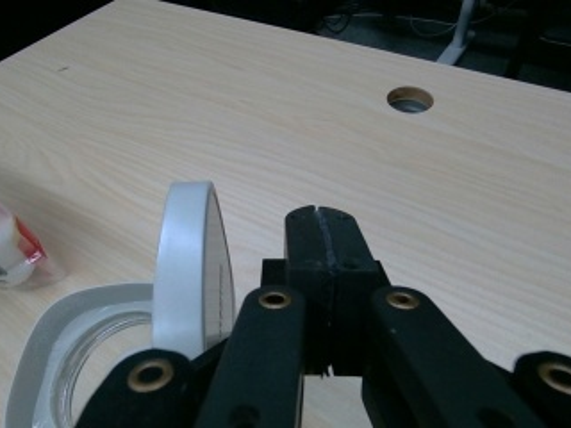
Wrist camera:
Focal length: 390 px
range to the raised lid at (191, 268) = 4 in
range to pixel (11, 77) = 21 in
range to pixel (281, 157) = 15 in
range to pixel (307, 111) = 17 in
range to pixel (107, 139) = 17 in
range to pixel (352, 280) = 3 in
